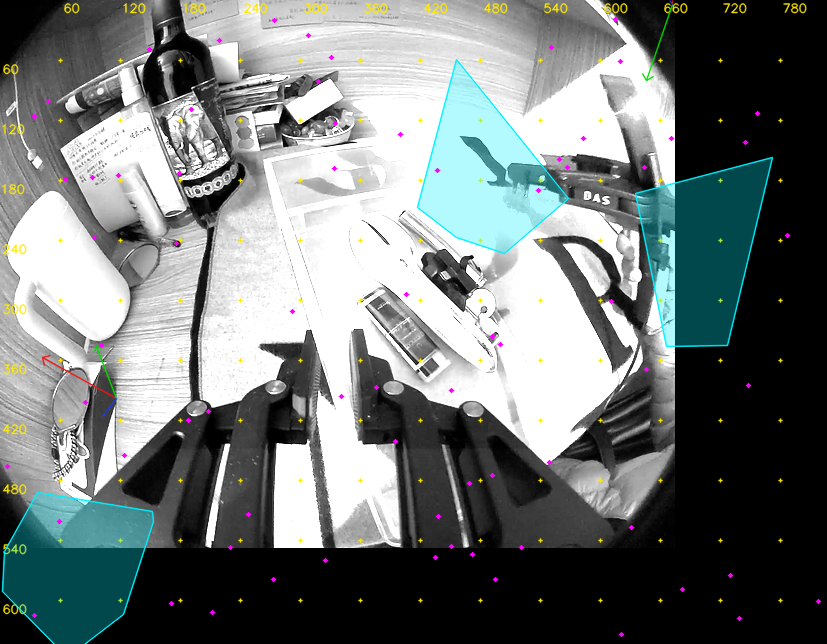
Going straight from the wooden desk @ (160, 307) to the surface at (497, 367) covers 0.31 m.
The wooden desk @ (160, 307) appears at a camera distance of 0.21 m.
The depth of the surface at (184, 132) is 0.18 m.
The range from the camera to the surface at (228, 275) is 0.22 m.
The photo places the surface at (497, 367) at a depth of 0.16 m.
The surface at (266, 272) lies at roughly 0.22 m from the camera.
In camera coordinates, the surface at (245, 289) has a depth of 0.21 m.
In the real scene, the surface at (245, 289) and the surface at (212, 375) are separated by 0.08 m, point to point.
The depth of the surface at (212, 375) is 0.17 m.
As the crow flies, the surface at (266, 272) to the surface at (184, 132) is 0.15 m.
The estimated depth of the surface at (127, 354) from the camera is 0.18 m.
